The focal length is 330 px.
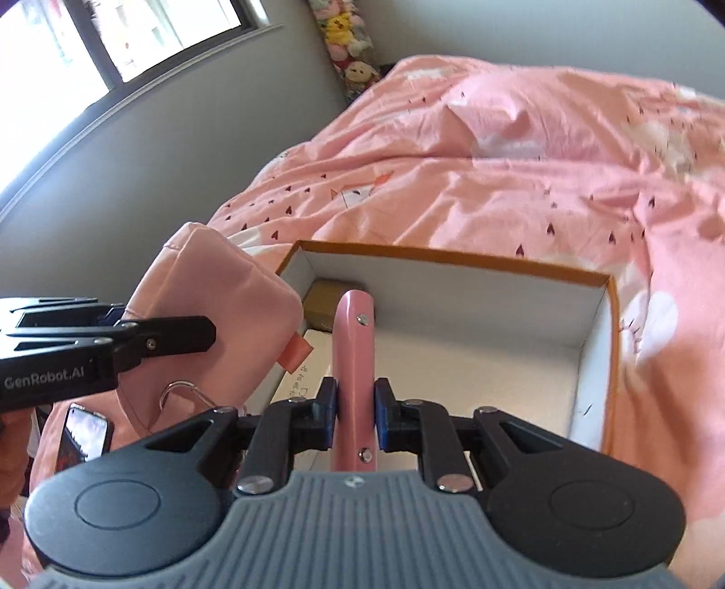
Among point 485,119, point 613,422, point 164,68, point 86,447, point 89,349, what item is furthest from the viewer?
point 164,68

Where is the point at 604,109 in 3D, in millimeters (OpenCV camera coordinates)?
(423, -335, 391)

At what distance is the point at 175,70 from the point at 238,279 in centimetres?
143.3

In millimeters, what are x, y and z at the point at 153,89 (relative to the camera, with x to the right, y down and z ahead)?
(-811, -865, 971)

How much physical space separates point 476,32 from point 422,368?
1.860 metres

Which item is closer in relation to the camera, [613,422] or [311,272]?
[613,422]

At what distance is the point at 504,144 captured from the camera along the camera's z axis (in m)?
0.490

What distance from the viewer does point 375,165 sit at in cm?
54.9

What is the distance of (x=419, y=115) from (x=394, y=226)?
28.5 centimetres

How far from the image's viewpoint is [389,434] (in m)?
0.092

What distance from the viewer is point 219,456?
68 millimetres

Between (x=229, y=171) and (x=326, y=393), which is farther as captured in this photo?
(x=229, y=171)

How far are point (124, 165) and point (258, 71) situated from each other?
2.668 ft

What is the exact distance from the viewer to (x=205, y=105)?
3.917 ft

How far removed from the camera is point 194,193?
129.4 centimetres

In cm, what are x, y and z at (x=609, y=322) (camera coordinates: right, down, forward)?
(18.9, 1.2, 20.4)

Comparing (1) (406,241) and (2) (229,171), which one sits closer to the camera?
(1) (406,241)

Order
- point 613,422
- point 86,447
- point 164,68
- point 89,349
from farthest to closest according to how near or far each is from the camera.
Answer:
point 164,68, point 86,447, point 613,422, point 89,349

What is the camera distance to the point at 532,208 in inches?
14.05

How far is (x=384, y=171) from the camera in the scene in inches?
21.20

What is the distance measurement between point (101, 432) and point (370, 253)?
0.316m

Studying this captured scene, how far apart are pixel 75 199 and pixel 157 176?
14.29 inches

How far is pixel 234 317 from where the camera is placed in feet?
0.595
